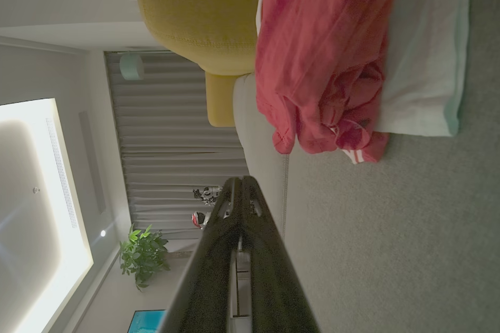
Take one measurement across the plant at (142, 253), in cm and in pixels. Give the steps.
Physical size ≈ 67.4 cm
Edges: (122, 269), (162, 238)
Apparent size = √((162 − 122)² + (269 − 238)²) = 51 px
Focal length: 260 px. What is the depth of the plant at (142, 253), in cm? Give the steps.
Distance = focal length × physical size ÷ apparent size = 260 × 67.4 ÷ 51 = 343.6 cm
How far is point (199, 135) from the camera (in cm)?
401.0
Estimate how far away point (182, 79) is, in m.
3.745
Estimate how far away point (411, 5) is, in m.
0.145
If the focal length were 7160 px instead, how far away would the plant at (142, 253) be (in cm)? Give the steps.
Distance = focal length × physical size ÷ apparent size = 7160 × 67.4 ÷ 51 = 9462.4 cm
